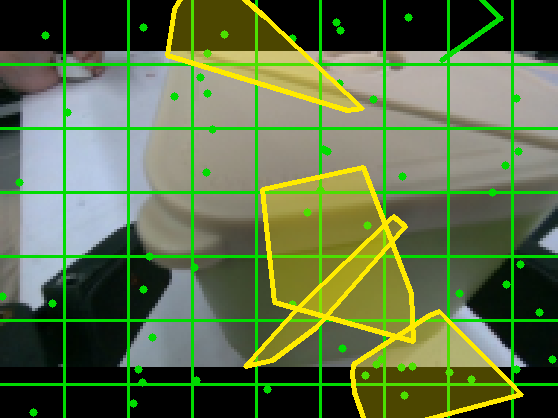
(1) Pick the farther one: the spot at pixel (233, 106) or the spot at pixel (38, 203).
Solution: the spot at pixel (38, 203)
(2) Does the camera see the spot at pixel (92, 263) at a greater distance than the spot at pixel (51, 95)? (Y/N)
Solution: N
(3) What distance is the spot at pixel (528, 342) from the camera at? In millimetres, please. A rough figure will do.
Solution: 66 mm
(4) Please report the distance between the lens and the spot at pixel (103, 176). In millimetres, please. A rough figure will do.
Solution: 233 mm
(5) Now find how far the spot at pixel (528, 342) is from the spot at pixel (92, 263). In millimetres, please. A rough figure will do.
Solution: 102 mm
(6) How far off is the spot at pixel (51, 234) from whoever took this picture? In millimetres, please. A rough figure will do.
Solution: 193 mm
